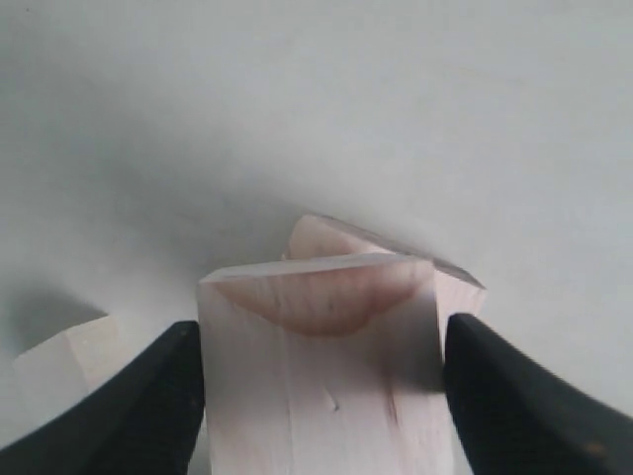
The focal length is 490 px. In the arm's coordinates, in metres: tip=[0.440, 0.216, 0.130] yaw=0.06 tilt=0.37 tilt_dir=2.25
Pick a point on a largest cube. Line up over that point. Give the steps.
Largest cube: at (321, 371)
Going straight down, the gripper lands at: (321, 355)
Gap right in the picture ≈ 0.002 m
Gap up in the picture ≈ 0.000 m
Picture right, in the arm's axes = (cos(yaw), sin(yaw)) = (cos(0.06), sin(0.06)) = (0.998, 0.060)
Picture up, in the arm's axes = (-sin(yaw), cos(yaw)) = (-0.060, 0.998)
Move = gap right × picture right + gap up × picture up = 0.002 × (0.998, 0.060) + 0.000 × (-0.060, 0.998) = (0.002, 0.000) m
New position = tip + move = (0.440, 0.216) + (0.002, 0.000) = (0.442, 0.216) m
Distance to move = √(0.002² + 0.000²) = 0.002 m
Lined up to begin with (within 0.02 m)? 0.002 < 0.02, so yes
